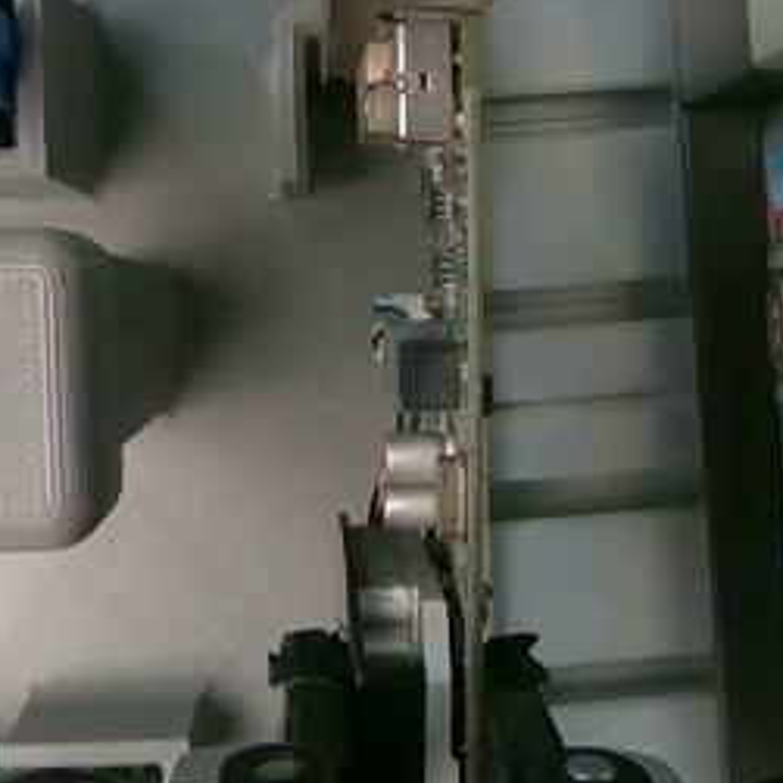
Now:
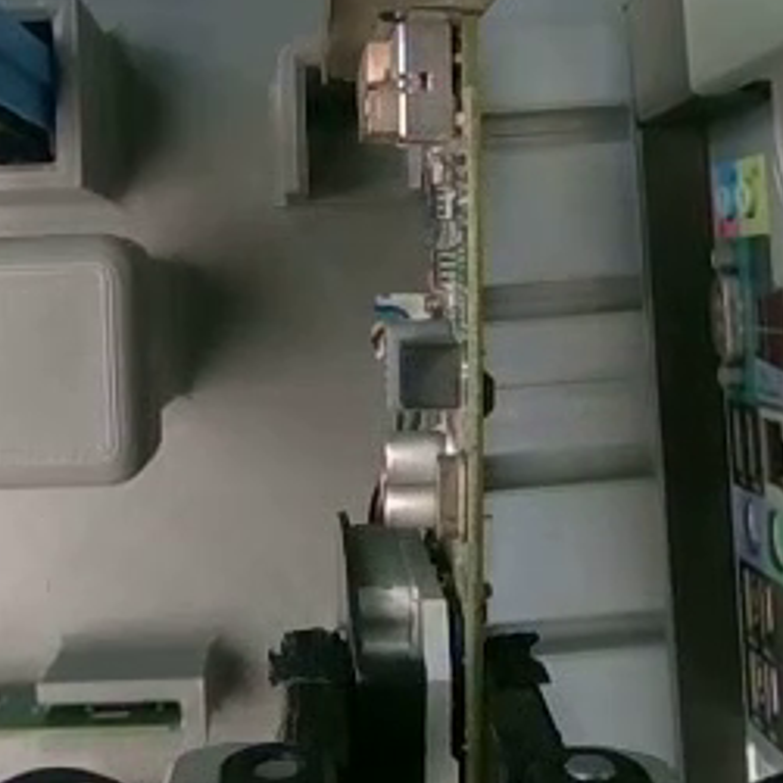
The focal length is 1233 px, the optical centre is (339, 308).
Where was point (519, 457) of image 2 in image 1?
[539, 482]
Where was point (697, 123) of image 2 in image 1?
[751, 105]
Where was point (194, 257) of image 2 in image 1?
[178, 257]
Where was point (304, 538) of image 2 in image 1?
[303, 575]
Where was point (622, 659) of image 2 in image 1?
[660, 709]
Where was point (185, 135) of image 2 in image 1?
[169, 120]
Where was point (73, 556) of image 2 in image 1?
[42, 596]
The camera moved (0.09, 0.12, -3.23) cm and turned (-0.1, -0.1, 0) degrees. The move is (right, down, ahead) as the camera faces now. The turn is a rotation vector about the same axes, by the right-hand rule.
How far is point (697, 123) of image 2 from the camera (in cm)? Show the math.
Match in image 1: (751, 105)
Lens distortion: small
With the camera's turn undone = (751, 105) rotated by (0.1, 0.1, 0) degrees = (754, 103)
Shift in x = 754 − 697 = 57 px
Pixels from centre = 754 − 339 = 415 px
Depth = (focal length × move right − pixels from centre × move ahead) / shift = (1233 × 0.09 − 415 × (-3.23)) / 57 = (110.97 − (-1340.45)) / 57 = 1451.42 / 57 = 25.5 cm
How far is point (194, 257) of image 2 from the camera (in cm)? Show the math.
Match in image 1: (178, 257)
Lens distortion: small
With the camera's turn undone = (178, 257) rotated by (0.1, 0.1, 0) degrees = (180, 255)
Shift in x = 180 − 194 = -14 px
Pixels from centre = 180 − 339 = -159 px
Depth = (focal length × move right − pixels from centre × move ahead) / shift = (1233 × 0.09 − (-159) × (-3.23)) / (-14) = (110.97 − 513.57) / (-14) = -402.6 / (-14) = 28.8 cm
